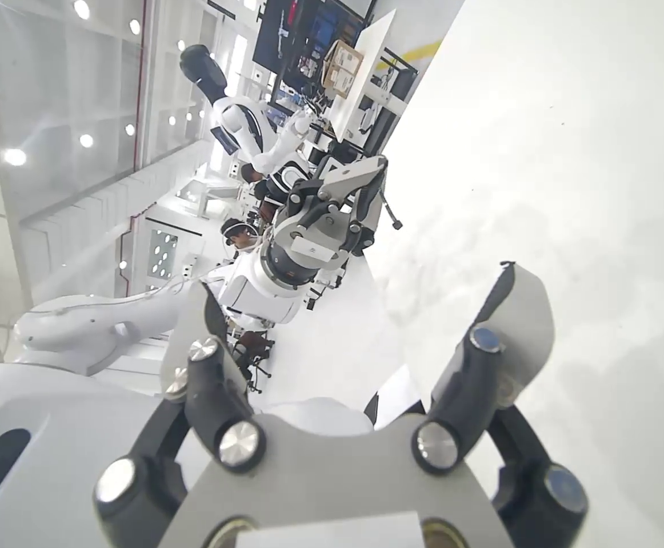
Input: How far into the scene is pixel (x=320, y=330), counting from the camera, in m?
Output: 2.799 meters
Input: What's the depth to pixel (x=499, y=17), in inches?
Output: 13.0 inches
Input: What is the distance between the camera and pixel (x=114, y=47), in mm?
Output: 4009 millimeters
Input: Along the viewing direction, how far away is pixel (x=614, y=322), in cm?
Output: 14.8 centimeters
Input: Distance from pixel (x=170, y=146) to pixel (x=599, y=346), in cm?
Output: 727.2 centimeters
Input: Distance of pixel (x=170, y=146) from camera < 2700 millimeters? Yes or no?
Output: no
